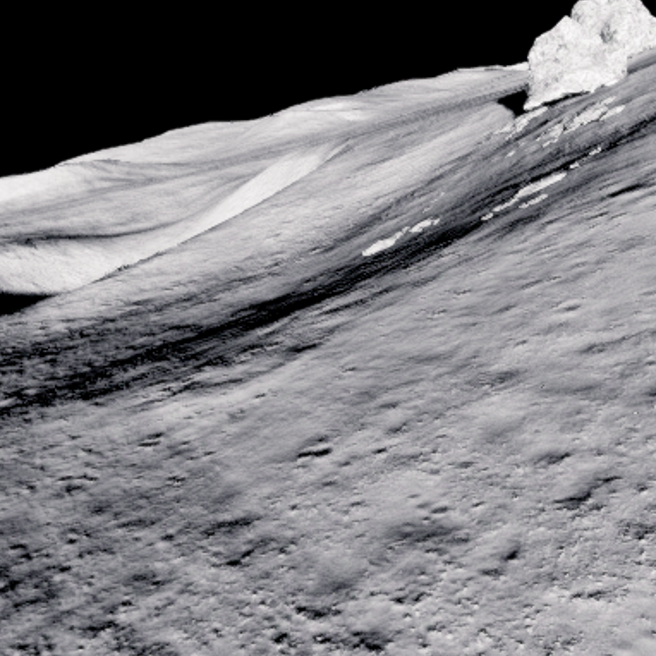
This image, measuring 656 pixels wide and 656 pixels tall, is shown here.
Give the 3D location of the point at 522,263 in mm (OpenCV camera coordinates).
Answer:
(5825, -1983, 16941)

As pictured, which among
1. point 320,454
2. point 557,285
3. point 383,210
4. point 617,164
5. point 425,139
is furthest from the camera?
point 425,139

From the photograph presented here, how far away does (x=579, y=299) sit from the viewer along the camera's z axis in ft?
44.8

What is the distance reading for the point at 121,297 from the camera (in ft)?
159

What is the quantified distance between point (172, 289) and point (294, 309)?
25.1 metres

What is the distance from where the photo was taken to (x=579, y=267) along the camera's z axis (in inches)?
594

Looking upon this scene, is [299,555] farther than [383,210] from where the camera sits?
No

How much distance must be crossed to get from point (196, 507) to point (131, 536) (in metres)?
1.57

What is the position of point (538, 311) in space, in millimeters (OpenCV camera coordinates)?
(5159, -439, 13980)

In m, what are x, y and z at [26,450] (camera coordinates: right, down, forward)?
(-11.10, 4.48, 19.69)

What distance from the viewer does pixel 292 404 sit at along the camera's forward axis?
1512 centimetres

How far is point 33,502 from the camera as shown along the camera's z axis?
1553 cm

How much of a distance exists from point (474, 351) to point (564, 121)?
28074 mm

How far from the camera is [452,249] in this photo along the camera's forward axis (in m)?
21.7

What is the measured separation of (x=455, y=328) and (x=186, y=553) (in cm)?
872

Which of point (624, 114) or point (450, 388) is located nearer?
point (450, 388)

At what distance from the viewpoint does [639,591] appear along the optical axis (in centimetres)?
716

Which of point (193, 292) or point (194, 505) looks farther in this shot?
point (193, 292)

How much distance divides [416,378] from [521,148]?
28.6 meters

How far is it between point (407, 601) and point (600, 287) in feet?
30.0

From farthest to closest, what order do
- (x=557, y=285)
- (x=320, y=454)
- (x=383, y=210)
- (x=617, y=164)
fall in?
(x=383, y=210) → (x=617, y=164) → (x=557, y=285) → (x=320, y=454)

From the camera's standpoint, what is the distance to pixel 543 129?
126 feet

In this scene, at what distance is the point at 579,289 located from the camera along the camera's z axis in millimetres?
14048
